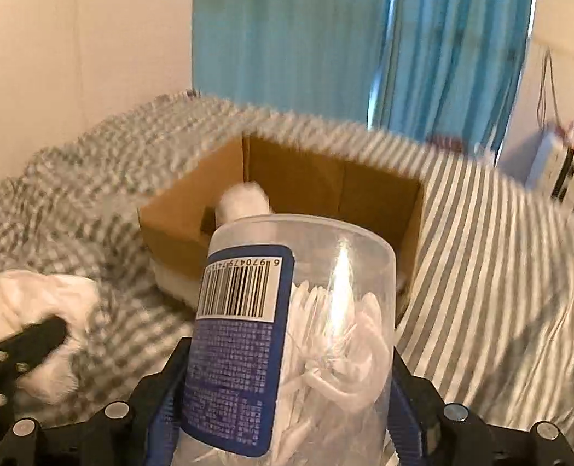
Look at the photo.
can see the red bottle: 0.
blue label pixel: x=237, y=373
